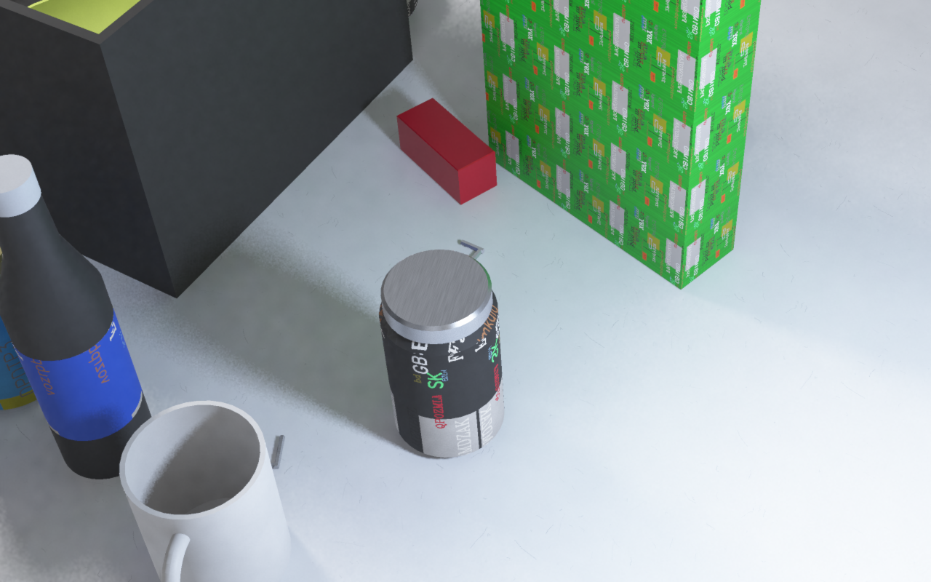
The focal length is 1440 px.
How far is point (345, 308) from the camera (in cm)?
98.7
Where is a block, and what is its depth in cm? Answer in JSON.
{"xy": [447, 150], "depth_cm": 103.9}
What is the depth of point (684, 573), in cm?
83.0
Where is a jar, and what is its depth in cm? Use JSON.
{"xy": [442, 352], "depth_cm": 81.7}
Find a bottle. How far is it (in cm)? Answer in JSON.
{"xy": [65, 332], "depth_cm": 80.2}
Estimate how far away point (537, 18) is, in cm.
93.7
